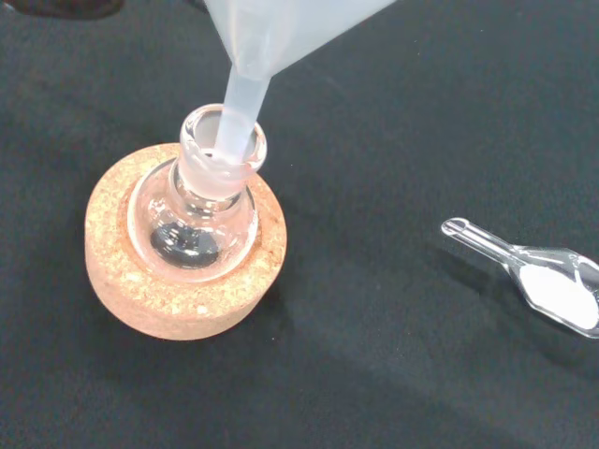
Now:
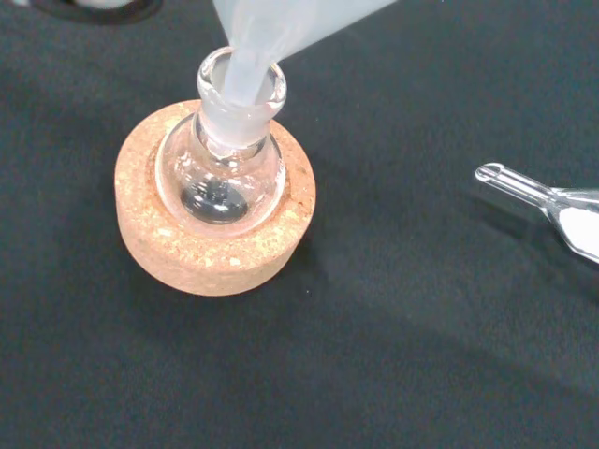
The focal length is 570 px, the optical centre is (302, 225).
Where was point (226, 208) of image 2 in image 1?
[197, 253]
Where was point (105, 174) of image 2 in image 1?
[75, 210]
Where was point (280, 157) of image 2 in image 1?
[253, 208]
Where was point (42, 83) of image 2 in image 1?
[18, 115]
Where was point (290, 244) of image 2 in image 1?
[258, 293]
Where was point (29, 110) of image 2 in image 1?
[2, 142]
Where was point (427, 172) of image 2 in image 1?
[396, 222]
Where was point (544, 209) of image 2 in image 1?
[505, 265]
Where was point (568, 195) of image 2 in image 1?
[529, 253]
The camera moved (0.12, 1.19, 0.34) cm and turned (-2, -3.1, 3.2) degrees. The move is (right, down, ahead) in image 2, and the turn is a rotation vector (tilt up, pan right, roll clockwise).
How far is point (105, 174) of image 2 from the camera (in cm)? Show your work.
Match in image 1: (75, 210)
Lens distortion: small
Corrected for the turn = (75, 210) rotated by (2, 3.1, -3.2) degrees = (109, 202)
Disparity in y = 202 - 174 = 28 px
Pixels from centre = 202 - 225 = -23 px
Depth = (focal length × move down - pixels from centre × move ahead) / disparity = (570 × 1.19 - (-23) × 0.34) / 28 = (678.3 - (-7.82)) / 28 = 686.12 / 28 = 24.5 cm
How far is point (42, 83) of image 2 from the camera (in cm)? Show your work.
Match in image 1: (18, 115)
Lens distortion: small
Corrected for the turn = (18, 115) rotated by (2, 3.1, -3.2) degrees = (48, 112)
Disparity in y = 112 - 83 = 29 px
Pixels from centre = 112 - 225 = -113 px
Depth = (focal length × move down - pixels from centre × move ahead) / disparity = (570 × 1.19 - (-113) × 0.34) / 29 = (678.3 - (-38.42)) / 29 = 716.72 / 29 = 24.7 cm
